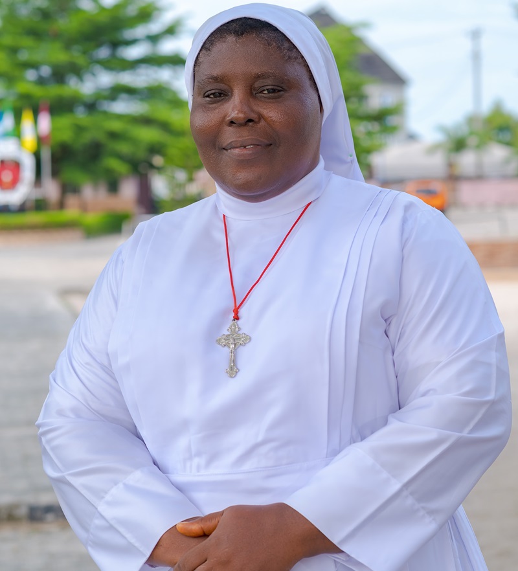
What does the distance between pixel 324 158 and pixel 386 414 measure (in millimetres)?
595

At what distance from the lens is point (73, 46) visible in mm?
30594

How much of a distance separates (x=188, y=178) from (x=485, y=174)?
121 ft

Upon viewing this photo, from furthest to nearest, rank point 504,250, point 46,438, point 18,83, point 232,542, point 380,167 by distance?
1. point 380,167
2. point 18,83
3. point 504,250
4. point 46,438
5. point 232,542

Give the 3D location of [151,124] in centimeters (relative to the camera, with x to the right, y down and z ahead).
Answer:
(-375, -560, 3095)

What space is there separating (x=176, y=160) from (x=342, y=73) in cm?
647

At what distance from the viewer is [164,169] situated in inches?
741

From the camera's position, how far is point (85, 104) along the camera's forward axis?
31609mm

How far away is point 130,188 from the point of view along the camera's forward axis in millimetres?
40750

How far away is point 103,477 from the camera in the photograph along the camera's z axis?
1616 millimetres

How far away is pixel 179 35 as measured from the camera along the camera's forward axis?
1249 inches

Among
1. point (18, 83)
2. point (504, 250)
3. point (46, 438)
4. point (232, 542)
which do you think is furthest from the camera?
point (18, 83)

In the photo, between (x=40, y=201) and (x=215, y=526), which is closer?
(x=215, y=526)

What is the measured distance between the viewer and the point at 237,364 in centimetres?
159

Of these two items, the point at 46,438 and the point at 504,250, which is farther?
the point at 504,250

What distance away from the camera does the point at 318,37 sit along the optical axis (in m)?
1.67

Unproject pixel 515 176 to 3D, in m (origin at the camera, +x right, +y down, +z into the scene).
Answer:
(13.83, -5.88, 47.94)

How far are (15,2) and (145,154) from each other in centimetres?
698

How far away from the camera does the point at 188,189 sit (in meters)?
17.7

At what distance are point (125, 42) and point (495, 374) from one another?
31.0 metres

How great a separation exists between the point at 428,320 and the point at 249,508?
436 mm

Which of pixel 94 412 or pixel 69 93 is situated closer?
pixel 94 412

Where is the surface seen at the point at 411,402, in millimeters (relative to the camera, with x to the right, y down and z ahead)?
(262, 201, 1530)
